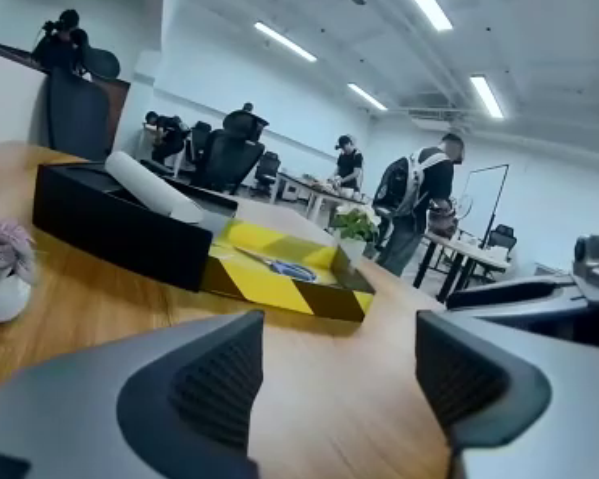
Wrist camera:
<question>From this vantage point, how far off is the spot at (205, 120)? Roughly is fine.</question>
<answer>4.23 m or so.</answer>
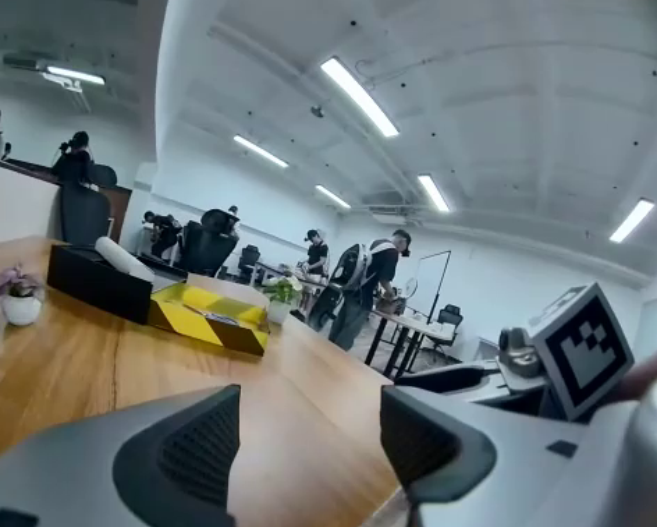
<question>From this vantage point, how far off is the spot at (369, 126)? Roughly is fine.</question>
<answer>3.32 m or so.</answer>
